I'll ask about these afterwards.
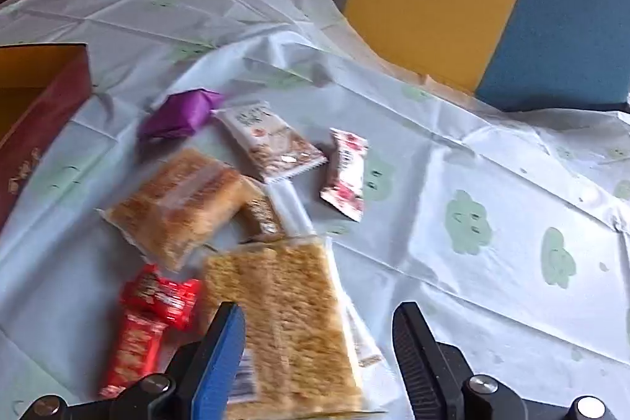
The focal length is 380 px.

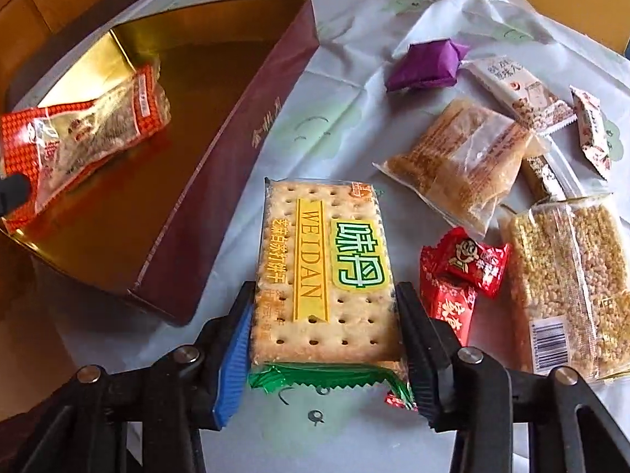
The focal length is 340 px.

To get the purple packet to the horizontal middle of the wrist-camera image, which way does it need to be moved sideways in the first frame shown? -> Right.
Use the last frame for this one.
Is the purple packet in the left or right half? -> Right.
